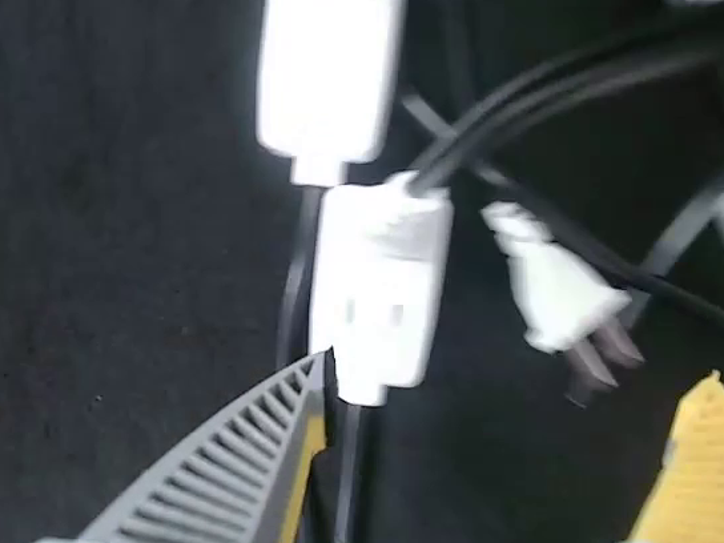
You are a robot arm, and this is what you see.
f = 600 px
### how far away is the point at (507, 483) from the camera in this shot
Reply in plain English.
The z-distance from the camera to the point at (507, 483) is 17.3 centimetres.

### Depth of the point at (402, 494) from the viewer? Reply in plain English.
As far as I can tell, the point at (402, 494) is 17.2 centimetres from the camera.

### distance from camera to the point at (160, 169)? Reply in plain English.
The point at (160, 169) is at a depth of 16.3 centimetres.

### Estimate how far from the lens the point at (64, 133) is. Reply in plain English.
From the lens, the point at (64, 133) is about 16.5 centimetres away.

